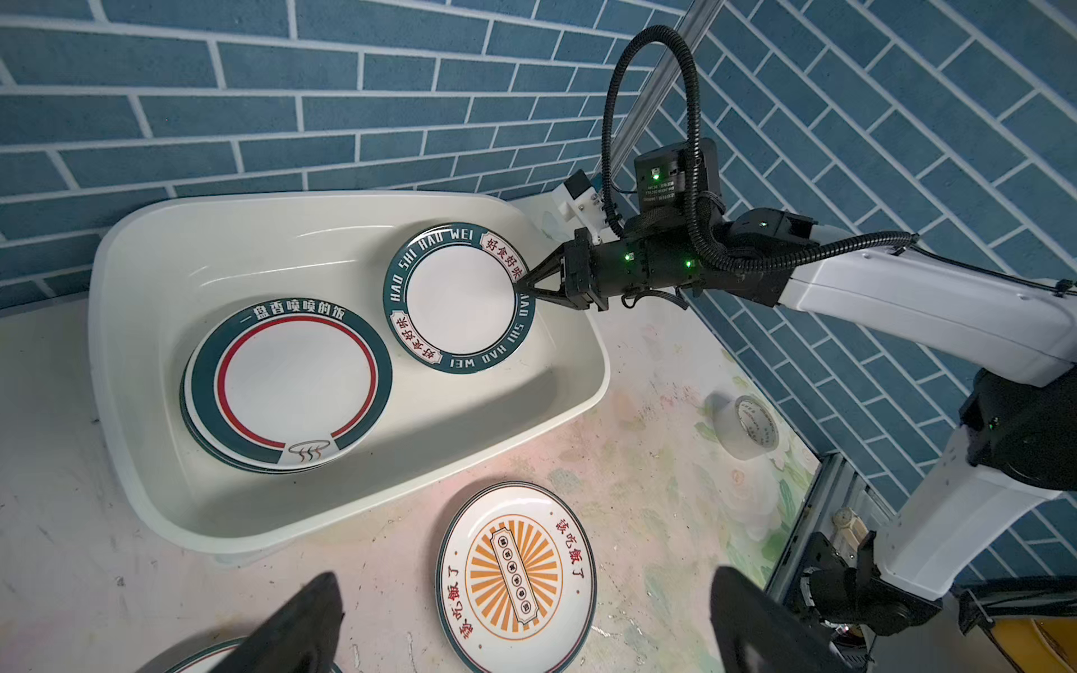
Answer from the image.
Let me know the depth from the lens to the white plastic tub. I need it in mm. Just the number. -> 368
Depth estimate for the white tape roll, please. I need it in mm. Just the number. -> 605
